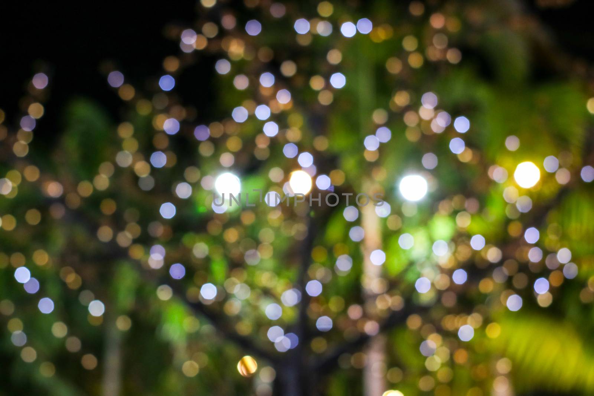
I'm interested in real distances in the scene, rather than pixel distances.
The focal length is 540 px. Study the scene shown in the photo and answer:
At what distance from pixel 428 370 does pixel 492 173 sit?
5.86 ft

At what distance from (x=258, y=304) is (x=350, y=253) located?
552mm

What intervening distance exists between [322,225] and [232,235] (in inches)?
16.0

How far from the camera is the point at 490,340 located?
330cm

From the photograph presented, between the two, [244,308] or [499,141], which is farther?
[499,141]

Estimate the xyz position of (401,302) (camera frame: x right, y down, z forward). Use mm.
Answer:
(419, 418, 2152)

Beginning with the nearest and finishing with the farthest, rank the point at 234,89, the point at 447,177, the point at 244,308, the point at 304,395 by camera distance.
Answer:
the point at 304,395 → the point at 244,308 → the point at 447,177 → the point at 234,89

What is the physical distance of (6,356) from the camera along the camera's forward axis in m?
5.19

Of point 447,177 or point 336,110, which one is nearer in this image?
point 336,110

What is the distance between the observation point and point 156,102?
262cm

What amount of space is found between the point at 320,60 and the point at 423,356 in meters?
2.13

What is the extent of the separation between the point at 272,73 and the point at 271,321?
3.62 ft

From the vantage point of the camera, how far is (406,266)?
2217 millimetres

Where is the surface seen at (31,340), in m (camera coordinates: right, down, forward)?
(-2.16, 1.16, 4.38)

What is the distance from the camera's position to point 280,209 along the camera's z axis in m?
2.13

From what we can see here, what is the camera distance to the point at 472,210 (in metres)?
2.20

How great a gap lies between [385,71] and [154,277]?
254 centimetres

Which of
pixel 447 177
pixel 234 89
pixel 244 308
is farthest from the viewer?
pixel 234 89

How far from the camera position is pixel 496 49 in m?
4.04

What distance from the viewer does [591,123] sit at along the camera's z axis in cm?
348

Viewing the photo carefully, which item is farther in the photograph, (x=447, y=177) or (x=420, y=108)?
(x=447, y=177)

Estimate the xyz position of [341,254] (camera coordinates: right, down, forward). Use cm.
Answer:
(20, 25, 236)

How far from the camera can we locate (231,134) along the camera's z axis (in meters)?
2.53
